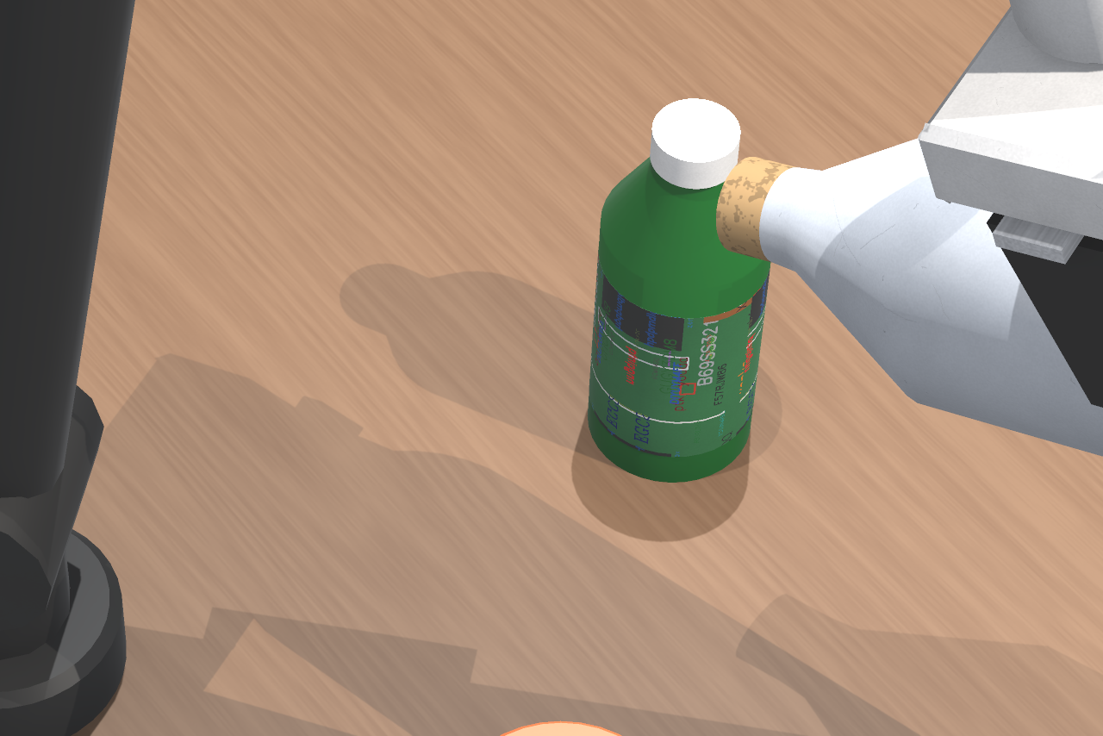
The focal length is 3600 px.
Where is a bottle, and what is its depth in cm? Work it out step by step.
Location: (675, 308)
Opposite edges: (596, 284), (766, 296)
Span in pixels = sqrt((766 - 596)^2 + (296 - 284)^2) = 170 px
Physical span: about 6.0 cm
Distance from the camera = focal length * physical span / span in pixels = 3600 * 6.0 / 170 = 127.1 cm
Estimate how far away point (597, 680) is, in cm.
125.4
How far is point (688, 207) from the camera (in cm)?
122.1
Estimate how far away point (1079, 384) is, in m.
0.997
